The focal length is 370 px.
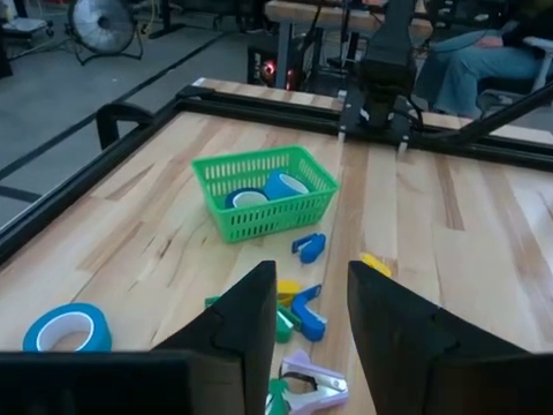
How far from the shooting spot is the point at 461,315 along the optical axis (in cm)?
36.6

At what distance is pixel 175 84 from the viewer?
10.266 ft

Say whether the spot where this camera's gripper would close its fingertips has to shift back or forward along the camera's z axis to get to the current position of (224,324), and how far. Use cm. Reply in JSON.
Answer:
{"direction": "back", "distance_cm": 4.2}

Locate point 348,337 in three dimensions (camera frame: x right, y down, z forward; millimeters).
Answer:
(66, 118, 338)

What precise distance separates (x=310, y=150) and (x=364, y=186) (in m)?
0.124

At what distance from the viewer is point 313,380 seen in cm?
28.9

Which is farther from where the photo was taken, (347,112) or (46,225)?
(347,112)

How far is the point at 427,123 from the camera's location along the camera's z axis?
74.1 cm

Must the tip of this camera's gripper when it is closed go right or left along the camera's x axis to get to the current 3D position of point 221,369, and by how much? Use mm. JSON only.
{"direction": "left", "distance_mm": 18}

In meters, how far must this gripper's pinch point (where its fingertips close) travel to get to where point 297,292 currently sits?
0.257

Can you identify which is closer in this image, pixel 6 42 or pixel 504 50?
pixel 504 50

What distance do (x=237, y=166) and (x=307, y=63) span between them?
8.530ft

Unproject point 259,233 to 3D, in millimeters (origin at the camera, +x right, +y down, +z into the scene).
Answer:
(-19, 30, 437)

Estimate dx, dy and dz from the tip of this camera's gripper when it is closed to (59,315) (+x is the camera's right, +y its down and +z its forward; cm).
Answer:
(-19.2, 7.0, 20.0)

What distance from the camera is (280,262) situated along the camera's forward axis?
41.0 cm

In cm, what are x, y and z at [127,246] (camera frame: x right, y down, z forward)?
(-16.5, 4.3, 41.4)

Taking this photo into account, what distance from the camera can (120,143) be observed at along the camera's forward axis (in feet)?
1.871

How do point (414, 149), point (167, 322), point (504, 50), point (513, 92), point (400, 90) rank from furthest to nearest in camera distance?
point (513, 92) → point (504, 50) → point (414, 149) → point (400, 90) → point (167, 322)

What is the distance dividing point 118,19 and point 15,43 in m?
1.093

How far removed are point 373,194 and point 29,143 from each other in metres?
2.367

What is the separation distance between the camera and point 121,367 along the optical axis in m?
0.035

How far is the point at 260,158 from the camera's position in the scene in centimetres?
49.4

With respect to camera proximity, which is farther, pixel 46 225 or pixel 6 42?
pixel 6 42

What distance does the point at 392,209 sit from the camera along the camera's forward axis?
0.504m

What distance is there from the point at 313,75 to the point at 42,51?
8.919ft

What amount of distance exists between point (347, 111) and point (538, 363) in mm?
689

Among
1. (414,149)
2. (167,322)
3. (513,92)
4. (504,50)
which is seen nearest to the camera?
(167,322)
